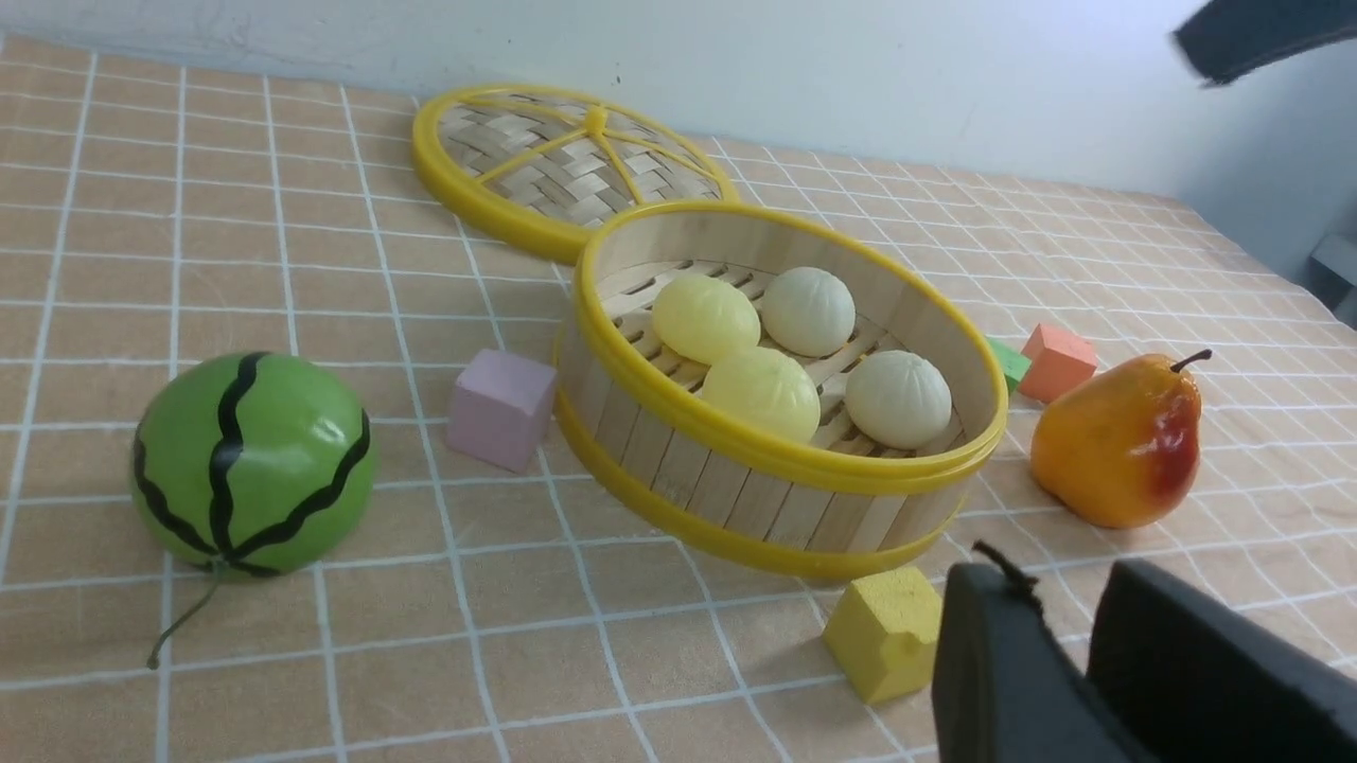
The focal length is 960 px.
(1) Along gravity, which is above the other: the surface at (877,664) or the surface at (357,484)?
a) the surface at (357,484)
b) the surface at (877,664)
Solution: a
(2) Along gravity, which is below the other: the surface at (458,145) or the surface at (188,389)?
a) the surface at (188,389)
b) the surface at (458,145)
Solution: b
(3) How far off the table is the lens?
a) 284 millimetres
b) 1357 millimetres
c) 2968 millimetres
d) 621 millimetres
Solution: a
